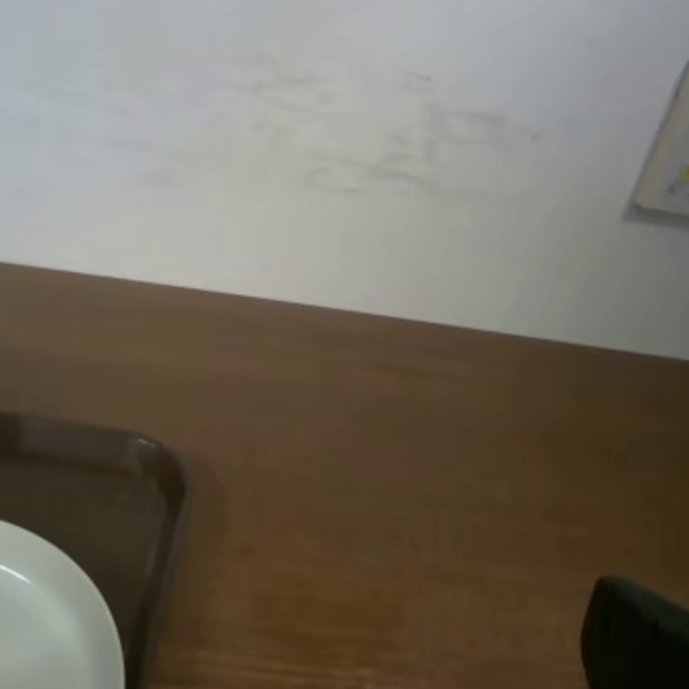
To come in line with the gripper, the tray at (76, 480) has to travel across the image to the right.
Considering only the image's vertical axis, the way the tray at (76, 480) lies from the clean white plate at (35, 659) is up.
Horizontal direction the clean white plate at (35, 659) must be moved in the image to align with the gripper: right.
